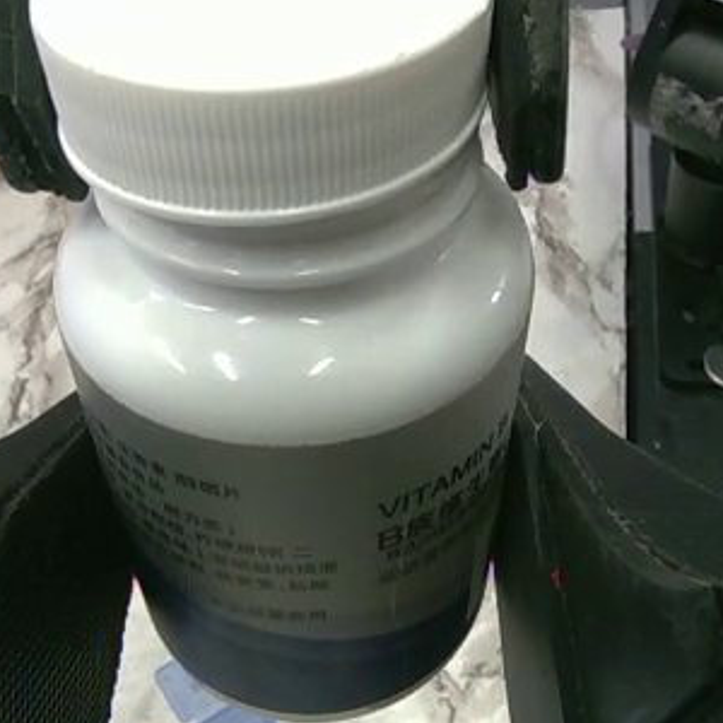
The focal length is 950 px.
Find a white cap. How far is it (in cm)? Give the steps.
Position in the image: (263, 42)
Opposite edges: (37, 45), (488, 45)
Size in pixels = 488 - 37 = 451 px
Actual size ~ 3.5 cm
Distance from the camera = focal length * actual size / size in pixels = 950 * 3.5 / 451 = 7.4 cm
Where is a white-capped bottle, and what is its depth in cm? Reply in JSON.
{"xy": [295, 268], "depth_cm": 7.7}
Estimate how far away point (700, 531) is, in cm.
7.8
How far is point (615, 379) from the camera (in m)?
0.454
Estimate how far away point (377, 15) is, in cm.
7.2
